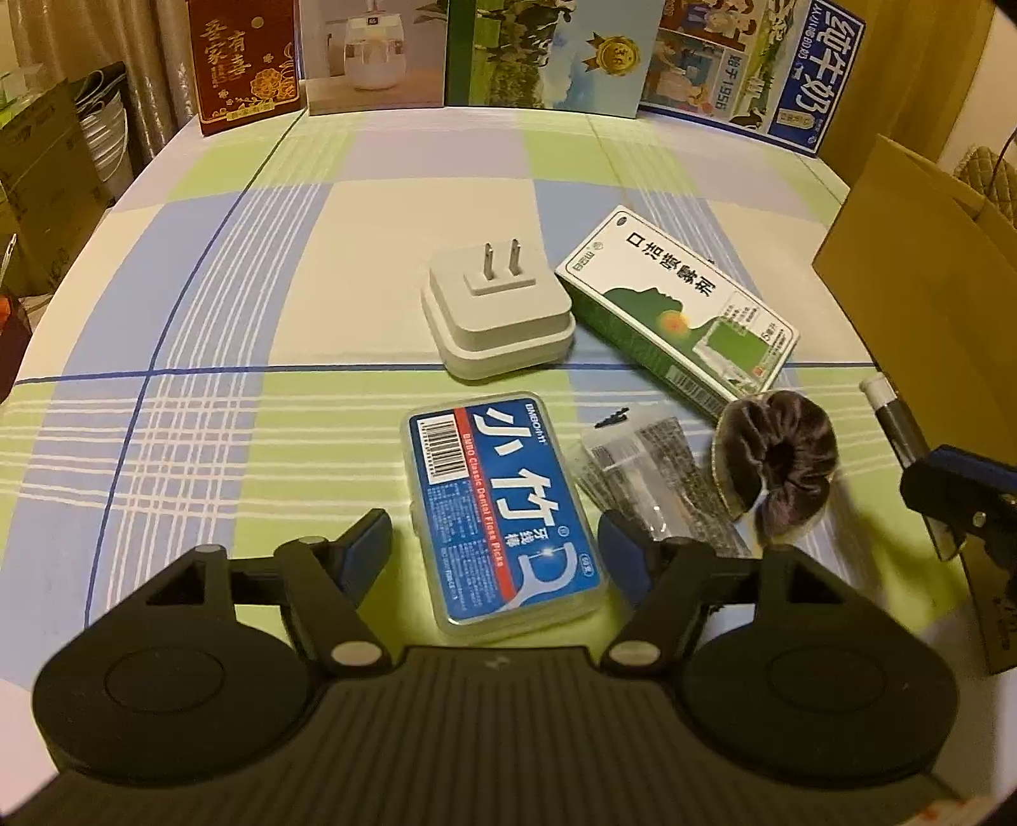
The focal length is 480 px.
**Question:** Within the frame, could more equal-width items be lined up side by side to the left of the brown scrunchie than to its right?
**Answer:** Yes.

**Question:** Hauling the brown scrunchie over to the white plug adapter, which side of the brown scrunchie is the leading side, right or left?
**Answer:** Left.

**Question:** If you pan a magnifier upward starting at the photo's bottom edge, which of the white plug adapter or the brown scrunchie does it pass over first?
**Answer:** The brown scrunchie.

